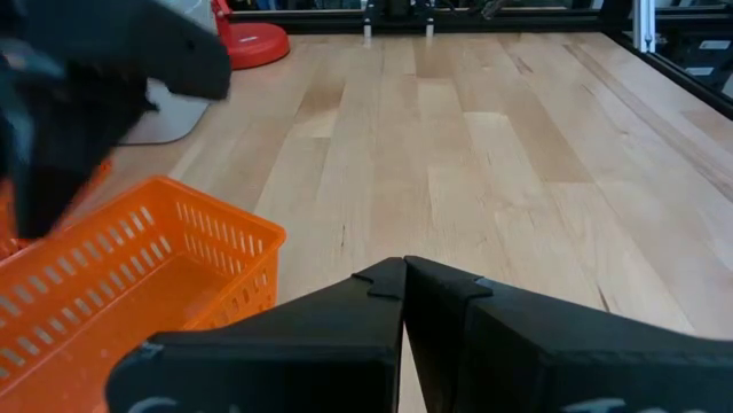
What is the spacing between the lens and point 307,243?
0.885 ft

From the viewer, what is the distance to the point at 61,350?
208 millimetres

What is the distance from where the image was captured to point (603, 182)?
1.042 feet

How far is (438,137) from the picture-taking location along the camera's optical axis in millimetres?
384

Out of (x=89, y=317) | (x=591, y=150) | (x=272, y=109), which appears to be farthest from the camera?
(x=272, y=109)

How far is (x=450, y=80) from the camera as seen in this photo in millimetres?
497

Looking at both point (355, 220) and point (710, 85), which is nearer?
point (355, 220)

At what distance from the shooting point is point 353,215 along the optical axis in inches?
11.51

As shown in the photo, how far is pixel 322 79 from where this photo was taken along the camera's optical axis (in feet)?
1.670

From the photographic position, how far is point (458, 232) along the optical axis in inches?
10.83

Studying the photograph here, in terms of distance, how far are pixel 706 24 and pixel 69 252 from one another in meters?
0.940

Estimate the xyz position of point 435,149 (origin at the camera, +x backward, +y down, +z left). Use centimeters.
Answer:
(-36.4, -5.8, -6.5)

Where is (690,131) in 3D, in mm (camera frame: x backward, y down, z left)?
(-384, -82, -336)

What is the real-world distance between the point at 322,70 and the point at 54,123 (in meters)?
0.426

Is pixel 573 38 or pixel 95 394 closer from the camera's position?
pixel 95 394

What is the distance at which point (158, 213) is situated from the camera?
0.793 feet

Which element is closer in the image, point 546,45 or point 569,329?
point 569,329

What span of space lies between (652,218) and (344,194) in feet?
0.795

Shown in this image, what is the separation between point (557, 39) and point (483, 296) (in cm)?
70.8

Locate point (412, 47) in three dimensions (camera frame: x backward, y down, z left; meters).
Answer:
(-0.607, -0.265, -0.071)

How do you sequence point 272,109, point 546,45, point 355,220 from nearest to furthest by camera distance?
point 355,220 < point 272,109 < point 546,45

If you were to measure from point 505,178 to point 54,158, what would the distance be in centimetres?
30.6

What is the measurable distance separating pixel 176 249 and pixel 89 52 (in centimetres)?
15.8
